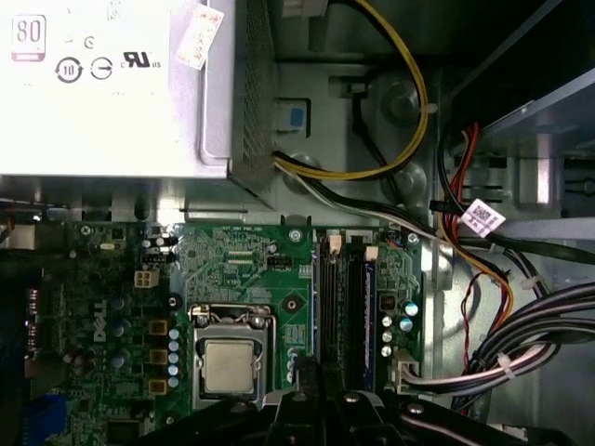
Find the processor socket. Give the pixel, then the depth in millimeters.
x=231, y=363, 223 millimeters
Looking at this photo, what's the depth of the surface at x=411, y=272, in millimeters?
Around 228 millimeters
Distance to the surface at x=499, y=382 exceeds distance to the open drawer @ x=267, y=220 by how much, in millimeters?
Not in view
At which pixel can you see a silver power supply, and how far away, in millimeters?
x=112, y=84, 90 millimeters
